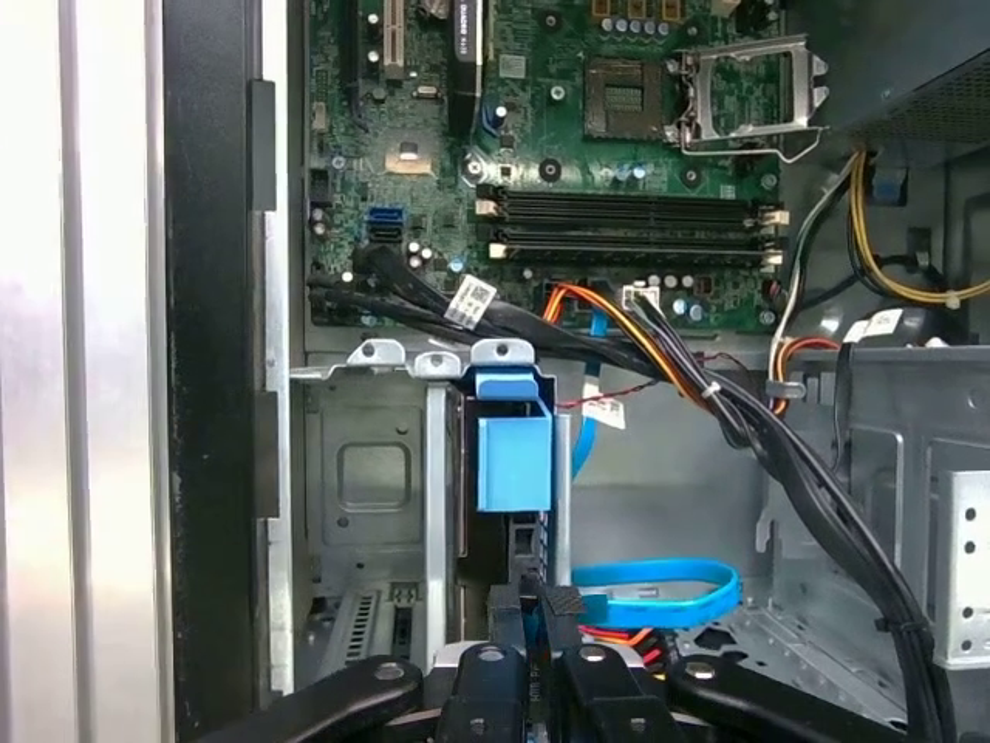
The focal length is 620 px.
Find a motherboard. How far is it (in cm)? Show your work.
Location: (492, 138)
Endpoints: (310, 167), (778, 167)
Apparent size = 778 - 310 = 468 px
Physical size: about 24.1 cm
Depth = focal length * physical size / apparent size = 620 * 24.1 / 468 = 31.9 cm
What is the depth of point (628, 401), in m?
0.339
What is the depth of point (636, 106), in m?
0.314
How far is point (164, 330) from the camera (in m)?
0.144
